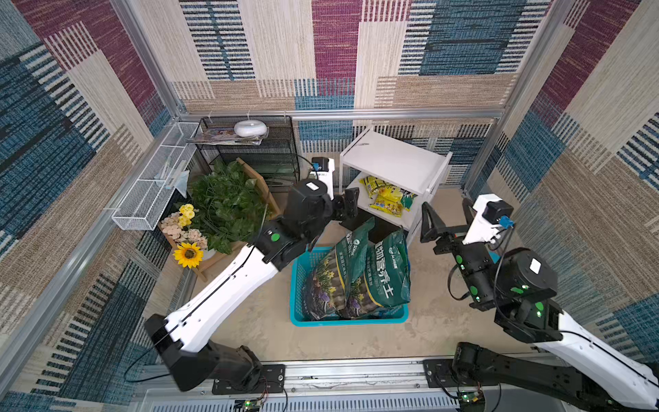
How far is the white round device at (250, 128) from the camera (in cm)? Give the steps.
Physical size ≈ 11.5 cm
Edges: (233, 128), (267, 128)
Size in pixels = 267 − 233 = 34 px
Focal length ≈ 260 px
Distance = focal length × physical size / size in pixels = 260 × 11.5 / 34 = 87.9 cm
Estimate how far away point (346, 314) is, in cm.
79.3
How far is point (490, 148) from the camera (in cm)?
107.4
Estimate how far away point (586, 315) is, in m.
0.689
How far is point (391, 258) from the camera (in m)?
0.694
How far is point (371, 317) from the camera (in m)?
0.851
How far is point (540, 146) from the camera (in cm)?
82.2
